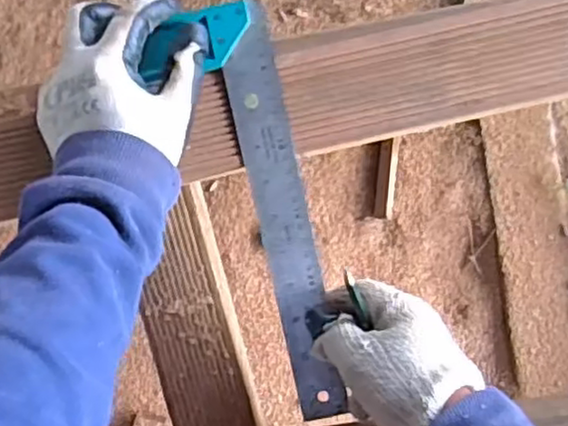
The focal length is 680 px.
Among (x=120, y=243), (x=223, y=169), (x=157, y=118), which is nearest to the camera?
(x=120, y=243)

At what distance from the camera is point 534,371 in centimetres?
143.7

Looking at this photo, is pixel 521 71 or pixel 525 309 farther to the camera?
pixel 525 309

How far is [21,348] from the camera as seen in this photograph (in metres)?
0.325

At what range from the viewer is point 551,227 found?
1444mm

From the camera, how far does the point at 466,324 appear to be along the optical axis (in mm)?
1481

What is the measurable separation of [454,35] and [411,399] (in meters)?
0.255

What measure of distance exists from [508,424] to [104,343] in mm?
245

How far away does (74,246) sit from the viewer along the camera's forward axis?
0.378 m

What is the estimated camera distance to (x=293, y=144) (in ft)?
1.608

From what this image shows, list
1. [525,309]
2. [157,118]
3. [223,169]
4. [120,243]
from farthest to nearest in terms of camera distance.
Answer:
[525,309]
[223,169]
[157,118]
[120,243]

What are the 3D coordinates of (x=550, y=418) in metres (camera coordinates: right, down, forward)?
(0.194, 0.149, 0.466)

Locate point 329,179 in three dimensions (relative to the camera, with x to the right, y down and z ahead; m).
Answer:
(0.100, -0.071, 1.477)

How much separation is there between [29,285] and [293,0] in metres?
1.259

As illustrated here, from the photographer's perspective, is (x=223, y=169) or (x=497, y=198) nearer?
(x=223, y=169)

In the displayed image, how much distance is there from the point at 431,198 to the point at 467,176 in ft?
0.302

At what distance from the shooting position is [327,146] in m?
0.496

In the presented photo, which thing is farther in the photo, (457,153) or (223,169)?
(457,153)

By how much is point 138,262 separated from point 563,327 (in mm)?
1254

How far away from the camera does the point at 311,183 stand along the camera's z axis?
147.7 centimetres

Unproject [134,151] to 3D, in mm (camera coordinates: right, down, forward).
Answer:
(-93, -37, 441)

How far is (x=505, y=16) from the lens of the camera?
1.579 ft

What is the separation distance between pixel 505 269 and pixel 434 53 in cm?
106.1
